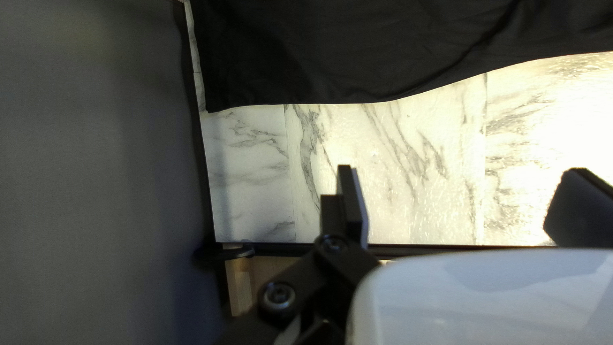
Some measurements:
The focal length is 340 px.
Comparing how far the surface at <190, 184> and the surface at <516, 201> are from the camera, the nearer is the surface at <516, 201>.
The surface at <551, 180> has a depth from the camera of 502 mm.
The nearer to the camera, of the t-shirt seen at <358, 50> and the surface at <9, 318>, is the surface at <9, 318>.
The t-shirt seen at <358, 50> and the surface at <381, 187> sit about 217 mm from each other.
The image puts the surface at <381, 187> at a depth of 561 mm.
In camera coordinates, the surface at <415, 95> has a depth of 520 mm.
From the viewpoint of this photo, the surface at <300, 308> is 93 mm away.
